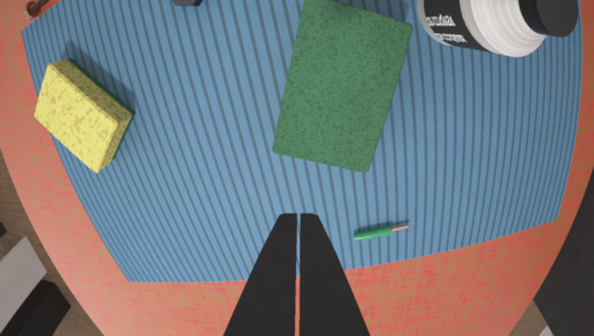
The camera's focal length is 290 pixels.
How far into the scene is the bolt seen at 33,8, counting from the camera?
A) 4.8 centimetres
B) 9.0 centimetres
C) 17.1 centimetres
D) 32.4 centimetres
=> C
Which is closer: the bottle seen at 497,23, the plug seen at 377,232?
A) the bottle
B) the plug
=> A
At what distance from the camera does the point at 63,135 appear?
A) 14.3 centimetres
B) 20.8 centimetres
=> B
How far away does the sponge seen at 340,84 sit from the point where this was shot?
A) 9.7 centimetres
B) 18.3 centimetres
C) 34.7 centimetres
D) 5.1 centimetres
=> B
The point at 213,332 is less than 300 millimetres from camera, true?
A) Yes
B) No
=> B
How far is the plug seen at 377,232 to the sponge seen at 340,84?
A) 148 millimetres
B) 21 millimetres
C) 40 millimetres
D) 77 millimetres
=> A
